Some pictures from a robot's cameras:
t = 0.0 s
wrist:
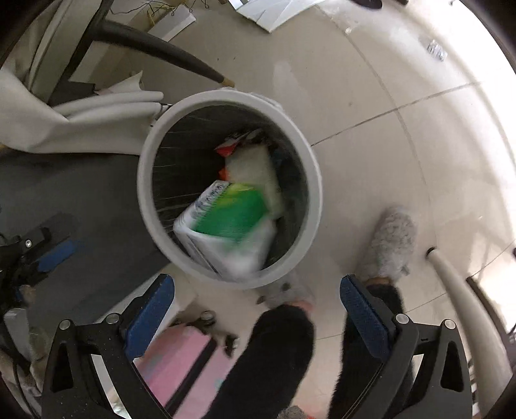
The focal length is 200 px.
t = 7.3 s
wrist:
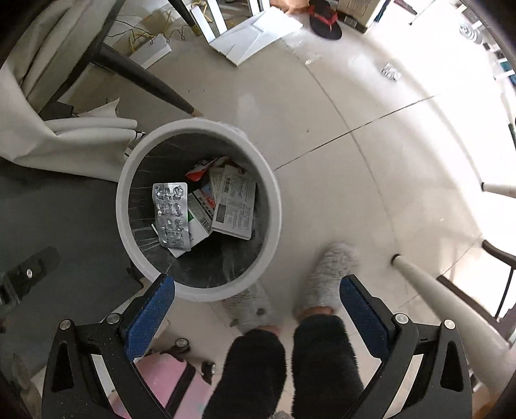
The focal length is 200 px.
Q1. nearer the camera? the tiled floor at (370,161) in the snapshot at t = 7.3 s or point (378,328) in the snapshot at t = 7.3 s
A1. point (378,328) in the snapshot at t = 7.3 s

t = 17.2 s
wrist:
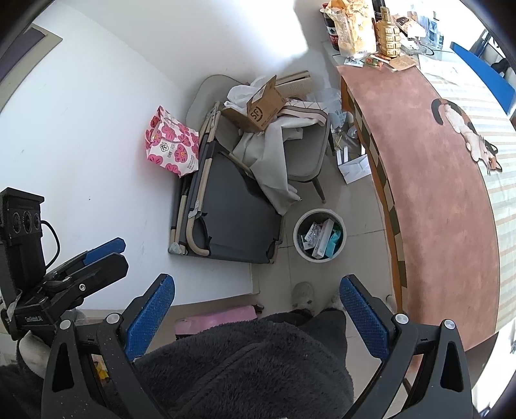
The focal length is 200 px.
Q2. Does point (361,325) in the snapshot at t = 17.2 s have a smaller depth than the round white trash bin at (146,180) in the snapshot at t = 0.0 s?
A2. Yes.

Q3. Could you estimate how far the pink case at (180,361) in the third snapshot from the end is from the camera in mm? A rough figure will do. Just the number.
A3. 452

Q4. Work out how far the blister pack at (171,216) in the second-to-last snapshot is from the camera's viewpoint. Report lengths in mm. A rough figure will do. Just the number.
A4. 275

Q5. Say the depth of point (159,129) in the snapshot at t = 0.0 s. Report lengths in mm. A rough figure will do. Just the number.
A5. 203

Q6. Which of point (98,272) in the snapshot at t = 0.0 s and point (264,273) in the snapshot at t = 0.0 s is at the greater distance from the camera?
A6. point (98,272) in the snapshot at t = 0.0 s

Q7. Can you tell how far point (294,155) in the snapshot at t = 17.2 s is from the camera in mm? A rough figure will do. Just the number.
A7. 809

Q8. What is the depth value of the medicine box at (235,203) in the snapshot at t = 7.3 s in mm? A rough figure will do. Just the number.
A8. 339

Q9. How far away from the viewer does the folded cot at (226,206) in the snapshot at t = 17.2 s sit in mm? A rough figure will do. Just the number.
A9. 733

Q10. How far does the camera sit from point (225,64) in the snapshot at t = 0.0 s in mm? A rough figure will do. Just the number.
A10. 377

